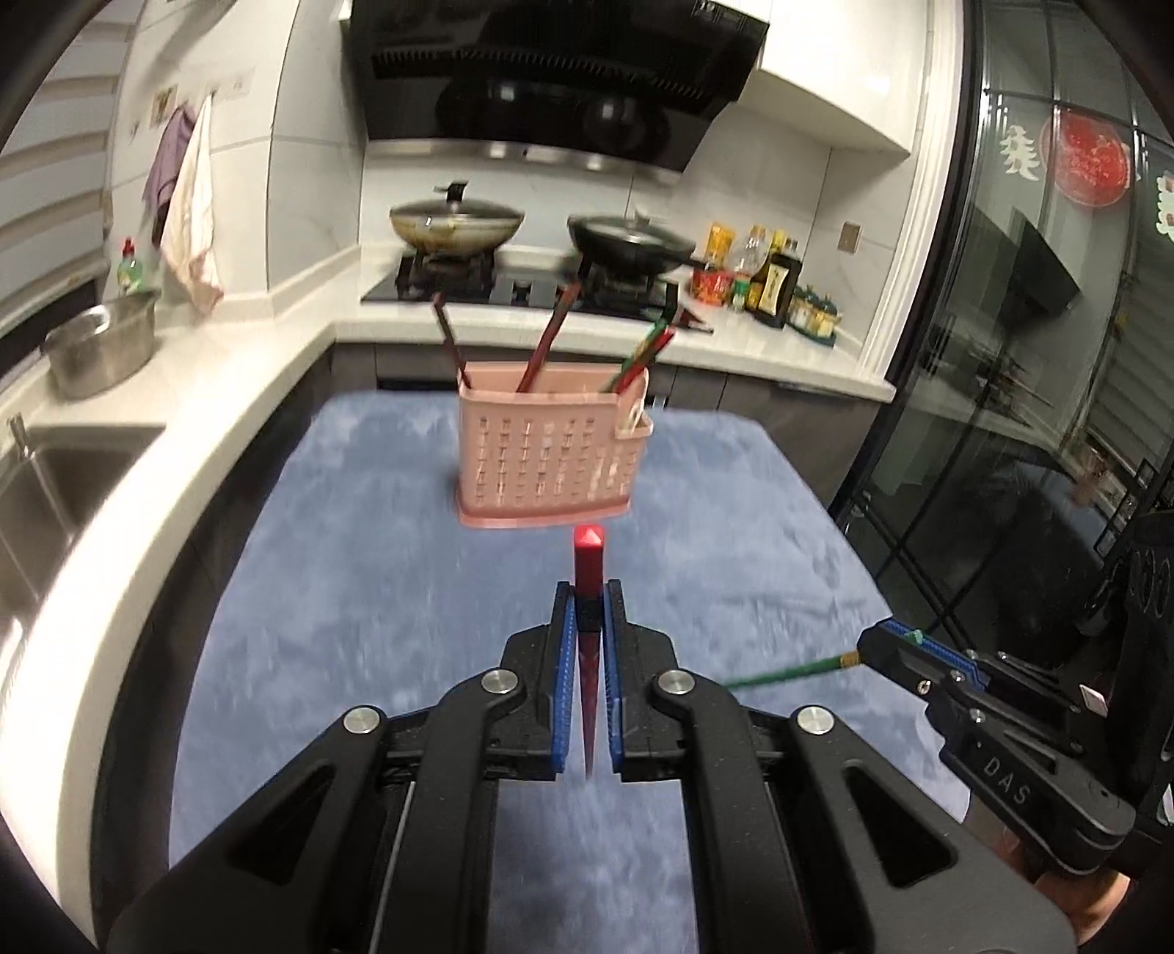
How do I get the maroon chopstick at pixel 569,296 to the location of the red chopstick at pixel 646,359? Answer in camera directions: left/right, up/down, forward/back.
right 6.7 centimetres; down 6.5 centimetres; back 1.8 centimetres
Which vertical direction in the frame gets the maroon chopstick at pixel 569,296 over to the pink perforated plastic basket at pixel 548,455?
down
Is the measured width of the pink perforated plastic basket at pixel 548,455 below 37 centimetres?
yep
